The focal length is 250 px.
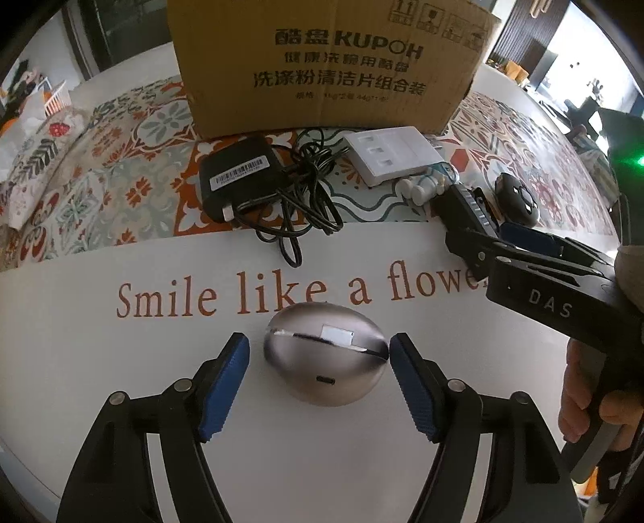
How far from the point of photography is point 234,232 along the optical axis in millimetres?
154

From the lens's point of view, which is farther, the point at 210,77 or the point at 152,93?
the point at 152,93

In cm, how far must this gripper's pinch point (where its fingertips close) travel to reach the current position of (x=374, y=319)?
3.7

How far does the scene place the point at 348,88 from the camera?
0.486 feet

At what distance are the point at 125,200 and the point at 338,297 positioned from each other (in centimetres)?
19.3

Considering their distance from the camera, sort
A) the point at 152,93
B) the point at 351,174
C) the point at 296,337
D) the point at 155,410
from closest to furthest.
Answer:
1. the point at 155,410
2. the point at 296,337
3. the point at 351,174
4. the point at 152,93

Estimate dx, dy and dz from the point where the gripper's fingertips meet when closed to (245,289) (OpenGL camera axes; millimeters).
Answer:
(-44, 25, -12)

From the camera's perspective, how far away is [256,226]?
0.14 metres

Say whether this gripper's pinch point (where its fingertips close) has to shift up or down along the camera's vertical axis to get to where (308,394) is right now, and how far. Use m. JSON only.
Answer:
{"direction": "down", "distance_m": 0.021}

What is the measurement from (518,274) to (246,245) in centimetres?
15.0

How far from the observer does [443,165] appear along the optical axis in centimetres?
15.9

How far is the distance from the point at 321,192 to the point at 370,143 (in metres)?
0.07

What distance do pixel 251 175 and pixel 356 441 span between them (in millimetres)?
167

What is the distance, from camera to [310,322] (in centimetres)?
11.0

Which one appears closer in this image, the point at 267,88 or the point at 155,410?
the point at 155,410

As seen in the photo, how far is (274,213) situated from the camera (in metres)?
0.16

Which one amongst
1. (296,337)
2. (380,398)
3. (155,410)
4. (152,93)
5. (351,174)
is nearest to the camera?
(155,410)

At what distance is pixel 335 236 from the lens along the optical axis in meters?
0.16

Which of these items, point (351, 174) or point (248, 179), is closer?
point (248, 179)

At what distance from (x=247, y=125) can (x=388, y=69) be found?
120mm

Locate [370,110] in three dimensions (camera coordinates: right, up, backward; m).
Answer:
(0.043, 0.137, -0.172)

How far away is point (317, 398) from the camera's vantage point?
0.345 feet

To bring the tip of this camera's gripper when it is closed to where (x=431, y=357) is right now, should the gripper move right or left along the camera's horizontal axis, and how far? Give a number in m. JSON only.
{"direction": "right", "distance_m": 0.071}

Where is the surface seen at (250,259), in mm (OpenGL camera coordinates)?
(-42, 9, -149)

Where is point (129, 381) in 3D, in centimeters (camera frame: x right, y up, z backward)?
(-12.5, -7.1, -11.5)

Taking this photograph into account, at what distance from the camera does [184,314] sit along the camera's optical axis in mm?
134

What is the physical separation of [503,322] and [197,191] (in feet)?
0.84
